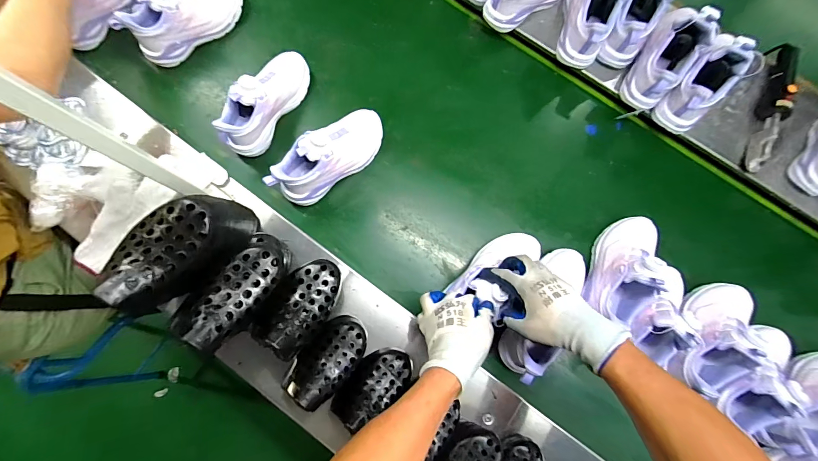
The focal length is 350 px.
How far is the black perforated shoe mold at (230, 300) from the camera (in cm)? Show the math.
Edges: (184, 341), (287, 246)
Real size parallel to the image plane ≈ 18.2 cm
Size in the image = √((287 − 184)² + (341 − 246)²) = 140 px
Distance = focal length × real size / size in the image = 350 × 18.2 / 140 = 45.5 cm
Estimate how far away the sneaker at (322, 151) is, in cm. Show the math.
Edges: (269, 186), (374, 110)
Real size parallel to the image plane ≈ 22.6 cm
Size in the image = √((374 − 269)² + (186 − 110)²) = 130 px
Distance = focal length × real size / size in the image = 350 × 22.6 / 130 = 60.8 cm
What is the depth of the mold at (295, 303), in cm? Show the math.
Edges: (333, 262), (263, 346)
Real size parallel to the image plane ≈ 15.2 cm
Size in the image = √((333 − 263)² + (346 − 262)²) = 109 px
Distance = focal length × real size / size in the image = 350 × 15.2 / 109 = 48.8 cm
